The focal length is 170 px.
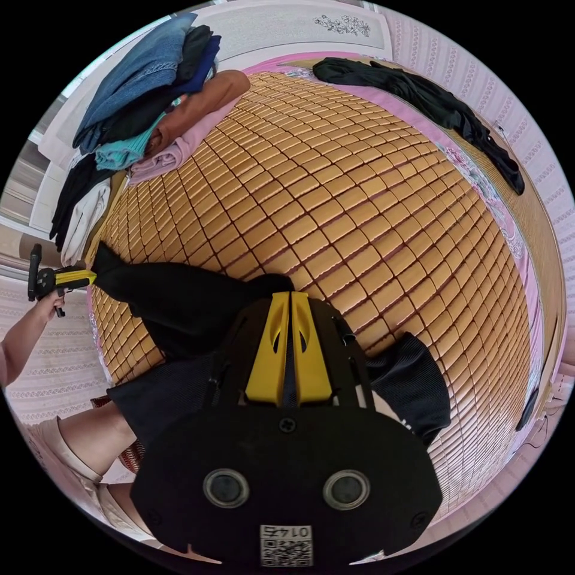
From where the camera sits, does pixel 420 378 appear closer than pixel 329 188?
Yes

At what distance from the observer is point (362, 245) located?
20.0cm

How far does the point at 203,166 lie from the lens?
25.6 centimetres

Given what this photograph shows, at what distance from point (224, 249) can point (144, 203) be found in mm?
302

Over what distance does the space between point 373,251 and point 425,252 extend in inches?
3.35

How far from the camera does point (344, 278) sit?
20.1cm

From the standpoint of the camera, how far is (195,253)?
23.4 centimetres

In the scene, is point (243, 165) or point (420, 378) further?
point (243, 165)

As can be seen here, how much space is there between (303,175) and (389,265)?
17.9 cm

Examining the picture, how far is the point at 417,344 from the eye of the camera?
16.1 centimetres

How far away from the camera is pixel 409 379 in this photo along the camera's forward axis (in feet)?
0.518

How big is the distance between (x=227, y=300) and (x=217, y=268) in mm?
53

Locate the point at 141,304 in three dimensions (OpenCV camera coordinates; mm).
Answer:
(-240, 19, 222)

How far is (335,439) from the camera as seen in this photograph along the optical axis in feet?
0.127

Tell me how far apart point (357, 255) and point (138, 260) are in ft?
1.294

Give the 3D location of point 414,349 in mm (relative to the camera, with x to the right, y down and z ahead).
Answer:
(155, 67, 160)

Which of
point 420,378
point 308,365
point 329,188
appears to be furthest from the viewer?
point 329,188

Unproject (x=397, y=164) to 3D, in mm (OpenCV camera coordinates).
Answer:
(191, -219, 198)

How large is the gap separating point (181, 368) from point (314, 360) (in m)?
0.228

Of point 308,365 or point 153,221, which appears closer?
point 308,365

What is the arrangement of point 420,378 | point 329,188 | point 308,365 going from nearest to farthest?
point 308,365, point 420,378, point 329,188

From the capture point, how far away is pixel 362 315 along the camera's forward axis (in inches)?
7.65

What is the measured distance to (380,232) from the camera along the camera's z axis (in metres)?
0.198
